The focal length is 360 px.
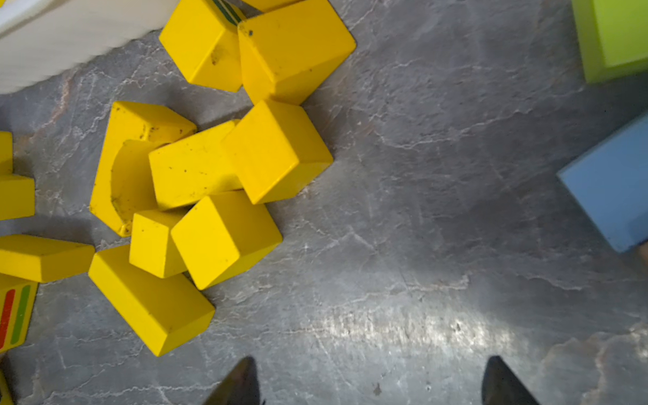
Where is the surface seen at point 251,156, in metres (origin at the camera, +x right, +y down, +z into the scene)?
(-0.029, -0.018, 0.151)

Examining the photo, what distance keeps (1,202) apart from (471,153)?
306mm

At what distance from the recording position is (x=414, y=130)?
0.145 meters

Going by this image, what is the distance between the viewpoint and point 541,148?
4.83 inches

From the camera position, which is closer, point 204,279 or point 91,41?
point 204,279

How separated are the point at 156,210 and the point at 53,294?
0.481ft

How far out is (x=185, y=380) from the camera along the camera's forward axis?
228 millimetres

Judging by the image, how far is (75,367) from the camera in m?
0.283

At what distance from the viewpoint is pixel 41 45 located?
0.195 meters

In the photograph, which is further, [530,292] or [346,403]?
[346,403]

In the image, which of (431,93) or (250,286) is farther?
(250,286)

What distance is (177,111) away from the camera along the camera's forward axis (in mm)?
211

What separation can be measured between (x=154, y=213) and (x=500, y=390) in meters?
0.173

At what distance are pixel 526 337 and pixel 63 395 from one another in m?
0.317

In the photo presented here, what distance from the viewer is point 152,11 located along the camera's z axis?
18.1cm

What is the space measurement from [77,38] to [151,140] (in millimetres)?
64

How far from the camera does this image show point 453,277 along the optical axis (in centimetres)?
14.4

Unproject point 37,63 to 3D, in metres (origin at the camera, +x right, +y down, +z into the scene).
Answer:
(-0.160, -0.074, 0.220)

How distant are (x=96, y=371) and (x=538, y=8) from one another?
1.057ft

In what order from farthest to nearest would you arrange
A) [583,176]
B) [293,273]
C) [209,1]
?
[293,273]
[209,1]
[583,176]

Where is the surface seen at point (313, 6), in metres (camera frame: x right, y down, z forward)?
(-0.004, -0.080, 0.154)

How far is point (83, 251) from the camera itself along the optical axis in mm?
253

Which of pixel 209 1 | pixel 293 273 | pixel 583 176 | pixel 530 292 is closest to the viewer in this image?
pixel 583 176
